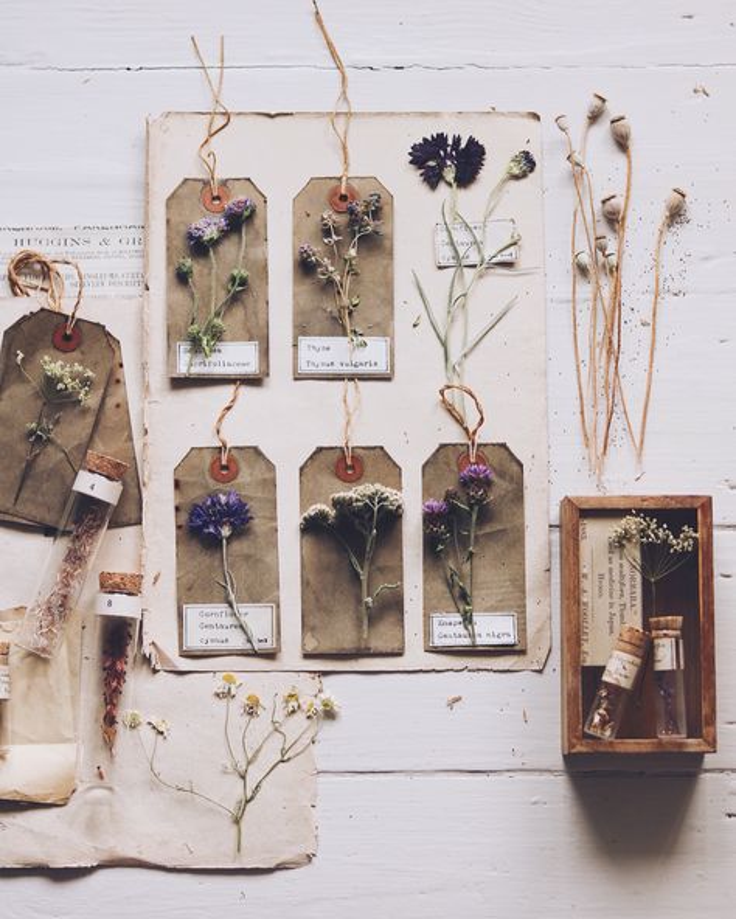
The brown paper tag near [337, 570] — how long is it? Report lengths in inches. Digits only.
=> 4.7
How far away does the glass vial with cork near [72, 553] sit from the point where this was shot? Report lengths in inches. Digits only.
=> 37.0
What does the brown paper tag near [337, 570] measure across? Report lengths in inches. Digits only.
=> 2.2
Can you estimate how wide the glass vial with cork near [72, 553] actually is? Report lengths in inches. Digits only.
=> 1.0
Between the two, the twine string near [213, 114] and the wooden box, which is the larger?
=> wooden box
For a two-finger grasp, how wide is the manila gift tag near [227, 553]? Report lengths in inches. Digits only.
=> 2.2
